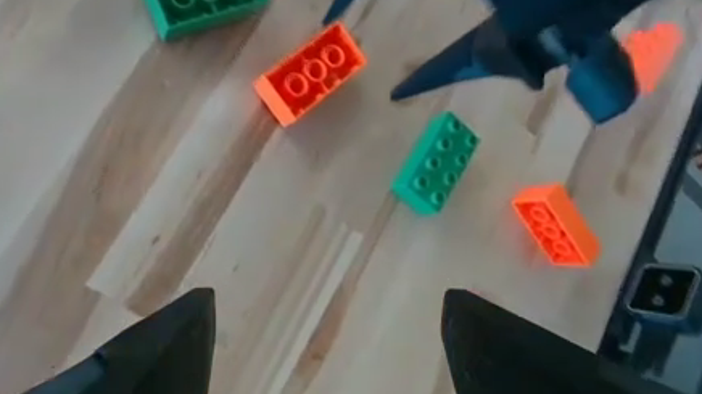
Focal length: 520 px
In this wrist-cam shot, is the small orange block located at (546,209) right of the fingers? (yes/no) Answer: yes
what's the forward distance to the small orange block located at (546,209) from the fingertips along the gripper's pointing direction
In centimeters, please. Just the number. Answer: 25.8
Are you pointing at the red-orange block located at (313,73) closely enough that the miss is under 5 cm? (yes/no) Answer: yes
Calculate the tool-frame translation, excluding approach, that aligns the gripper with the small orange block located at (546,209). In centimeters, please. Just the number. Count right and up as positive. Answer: 17.3, -6.1
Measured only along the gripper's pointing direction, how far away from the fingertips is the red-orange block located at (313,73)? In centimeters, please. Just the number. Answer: 23.7
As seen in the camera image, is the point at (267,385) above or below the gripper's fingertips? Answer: below
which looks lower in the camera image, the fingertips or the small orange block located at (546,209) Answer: the fingertips
